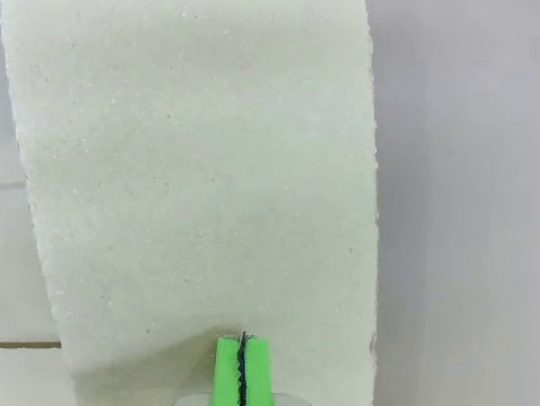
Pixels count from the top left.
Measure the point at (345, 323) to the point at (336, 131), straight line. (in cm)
5.7
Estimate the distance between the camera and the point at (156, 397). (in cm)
14.1
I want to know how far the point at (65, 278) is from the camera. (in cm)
12.9
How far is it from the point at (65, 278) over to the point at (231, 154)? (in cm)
6.0
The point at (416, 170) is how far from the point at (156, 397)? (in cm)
16.0
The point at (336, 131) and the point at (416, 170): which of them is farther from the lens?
point at (416, 170)
